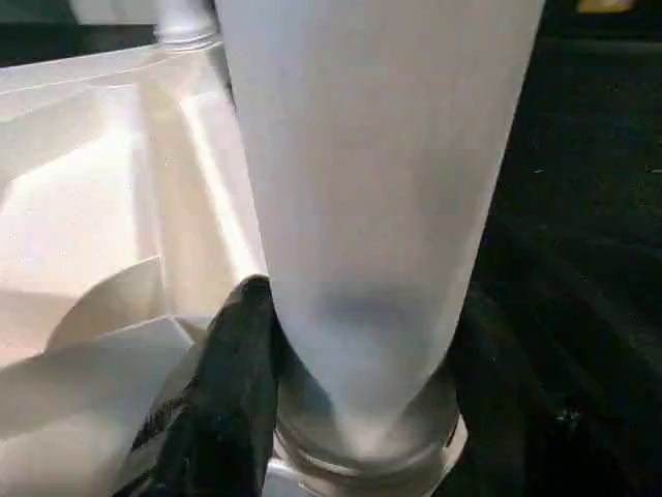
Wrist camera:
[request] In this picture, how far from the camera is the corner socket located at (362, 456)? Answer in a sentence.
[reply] The corner socket located at (362, 456) lies at roughly 0.083 meters from the camera.
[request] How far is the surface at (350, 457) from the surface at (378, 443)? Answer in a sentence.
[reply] As the crow flies, the surface at (350, 457) to the surface at (378, 443) is 0.007 meters.
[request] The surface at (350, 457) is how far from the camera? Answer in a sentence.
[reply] The surface at (350, 457) is at a depth of 0.083 meters.
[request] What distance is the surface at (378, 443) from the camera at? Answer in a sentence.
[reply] From where the picture was taken, the surface at (378, 443) is about 0.082 meters away.
